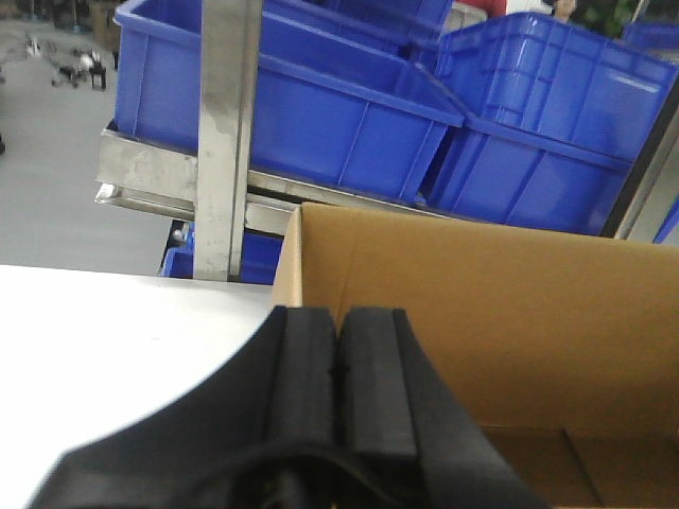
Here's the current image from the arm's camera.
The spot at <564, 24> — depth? The spot at <564, 24> appears at a camera distance of 71.7 cm.
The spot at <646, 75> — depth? The spot at <646, 75> appears at a camera distance of 76.4 cm.
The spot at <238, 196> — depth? The spot at <238, 196> appears at a camera distance of 68.6 cm.
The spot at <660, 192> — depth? The spot at <660, 192> appears at a camera distance of 73.4 cm.
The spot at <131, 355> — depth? The spot at <131, 355> appears at a camera distance of 58.0 cm.
